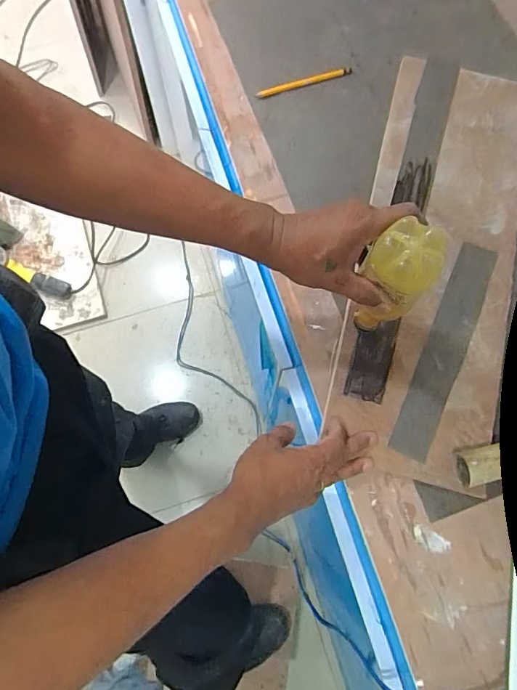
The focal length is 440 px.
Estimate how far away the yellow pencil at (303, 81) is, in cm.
66.6
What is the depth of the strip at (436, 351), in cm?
54.0
